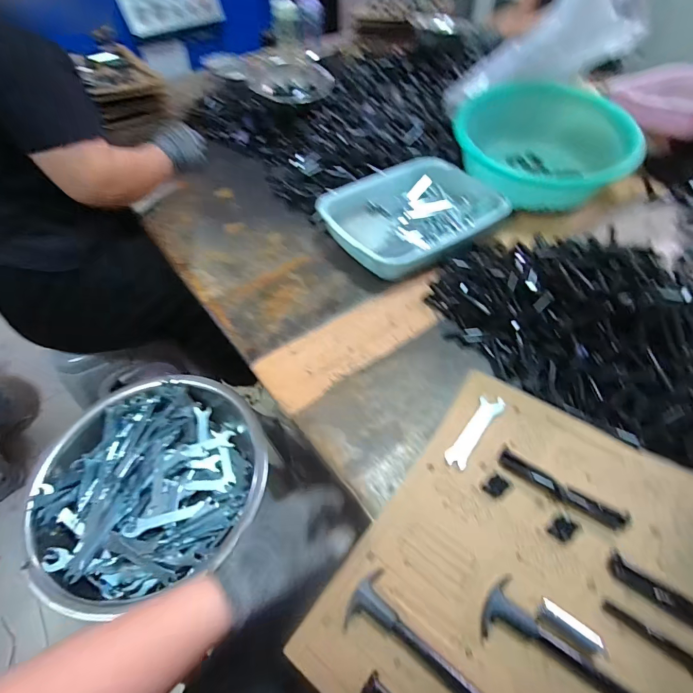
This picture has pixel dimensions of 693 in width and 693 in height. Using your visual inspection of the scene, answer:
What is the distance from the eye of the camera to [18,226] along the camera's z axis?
74.8cm

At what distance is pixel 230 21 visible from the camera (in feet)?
7.17

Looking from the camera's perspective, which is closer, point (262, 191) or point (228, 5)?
point (262, 191)

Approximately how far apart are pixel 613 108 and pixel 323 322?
737 mm

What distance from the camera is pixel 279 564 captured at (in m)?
0.33

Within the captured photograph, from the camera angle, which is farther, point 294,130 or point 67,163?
point 294,130

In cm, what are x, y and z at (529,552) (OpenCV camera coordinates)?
(18.3, 20.7, 39.1)

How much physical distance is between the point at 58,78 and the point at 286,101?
0.54 m

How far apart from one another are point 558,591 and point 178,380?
1.981ft

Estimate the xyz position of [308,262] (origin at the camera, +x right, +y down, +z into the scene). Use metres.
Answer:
(-0.070, -0.154, 0.719)

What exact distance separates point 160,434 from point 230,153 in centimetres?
74.3

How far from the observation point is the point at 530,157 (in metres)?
0.90

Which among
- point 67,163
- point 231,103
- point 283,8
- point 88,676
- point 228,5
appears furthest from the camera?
point 228,5

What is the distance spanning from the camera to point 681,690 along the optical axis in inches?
12.44

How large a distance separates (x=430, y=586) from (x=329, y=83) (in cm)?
118.5

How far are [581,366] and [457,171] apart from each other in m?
0.54

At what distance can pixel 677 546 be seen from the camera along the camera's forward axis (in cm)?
38.4

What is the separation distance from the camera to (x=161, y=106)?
4.120ft

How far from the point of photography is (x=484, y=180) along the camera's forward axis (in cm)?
80.7

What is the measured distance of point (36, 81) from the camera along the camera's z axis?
684mm

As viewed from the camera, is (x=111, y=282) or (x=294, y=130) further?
(x=294, y=130)

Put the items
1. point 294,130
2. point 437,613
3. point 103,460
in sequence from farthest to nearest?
point 294,130, point 103,460, point 437,613

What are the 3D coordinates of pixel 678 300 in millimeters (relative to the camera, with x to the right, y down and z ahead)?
(389, -53, 456)
